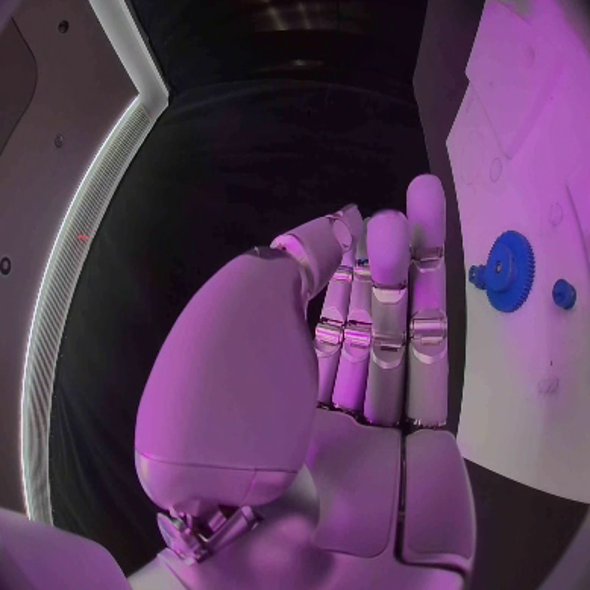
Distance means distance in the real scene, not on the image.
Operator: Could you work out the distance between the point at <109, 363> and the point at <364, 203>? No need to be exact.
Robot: Roughly 1095 millimeters.
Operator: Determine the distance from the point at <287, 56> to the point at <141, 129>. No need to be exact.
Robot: Roughly 1046 millimeters.
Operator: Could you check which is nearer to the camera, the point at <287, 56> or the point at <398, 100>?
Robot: The point at <398, 100>.
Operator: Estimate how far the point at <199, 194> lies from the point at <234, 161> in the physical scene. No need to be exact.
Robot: Roughly 180 millimeters.
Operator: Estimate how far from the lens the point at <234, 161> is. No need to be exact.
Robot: Roughly 761 millimeters.
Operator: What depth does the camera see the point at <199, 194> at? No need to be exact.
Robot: Roughly 754 millimeters.
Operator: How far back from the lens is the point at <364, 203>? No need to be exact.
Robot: Roughly 604 millimeters.
